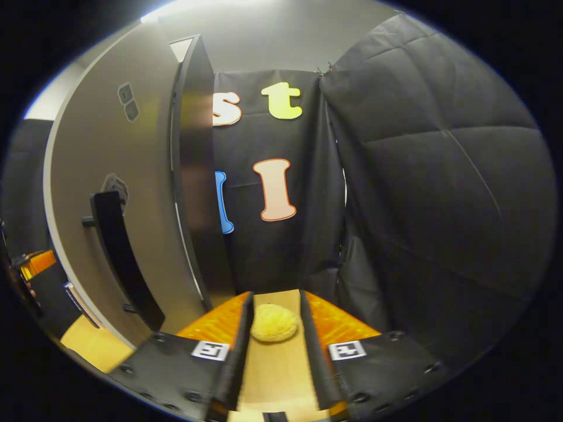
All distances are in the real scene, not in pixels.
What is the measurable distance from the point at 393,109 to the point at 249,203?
27.53 inches

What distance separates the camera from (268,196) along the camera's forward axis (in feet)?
2.719

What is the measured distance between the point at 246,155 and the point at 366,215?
1.909ft

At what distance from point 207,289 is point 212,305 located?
0.048 meters

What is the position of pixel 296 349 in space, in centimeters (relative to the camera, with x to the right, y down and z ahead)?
(5.1, 50.8, 45.6)

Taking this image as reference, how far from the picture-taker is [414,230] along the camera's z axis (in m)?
0.447

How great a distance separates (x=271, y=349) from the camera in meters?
0.464

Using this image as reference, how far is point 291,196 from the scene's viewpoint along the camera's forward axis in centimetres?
84.9

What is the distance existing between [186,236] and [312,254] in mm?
697

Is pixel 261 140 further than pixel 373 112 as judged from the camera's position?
Yes

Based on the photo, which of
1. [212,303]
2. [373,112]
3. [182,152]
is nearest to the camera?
[182,152]

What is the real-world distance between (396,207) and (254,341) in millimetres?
700

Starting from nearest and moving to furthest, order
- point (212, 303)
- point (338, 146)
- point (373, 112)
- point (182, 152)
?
1. point (182, 152)
2. point (212, 303)
3. point (373, 112)
4. point (338, 146)

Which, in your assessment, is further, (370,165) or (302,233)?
(302,233)

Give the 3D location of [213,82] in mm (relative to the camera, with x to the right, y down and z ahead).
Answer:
(-248, -547, 512)

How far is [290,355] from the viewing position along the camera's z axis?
428mm

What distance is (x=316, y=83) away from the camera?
810 millimetres

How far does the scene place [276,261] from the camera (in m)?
0.877

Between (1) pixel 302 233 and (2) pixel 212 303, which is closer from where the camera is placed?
(2) pixel 212 303

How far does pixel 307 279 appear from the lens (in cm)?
90.9

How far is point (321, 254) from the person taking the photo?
0.874m

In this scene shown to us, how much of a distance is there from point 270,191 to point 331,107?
55.1 cm

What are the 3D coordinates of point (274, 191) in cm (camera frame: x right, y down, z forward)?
(-3.2, -9.9, 83.0)
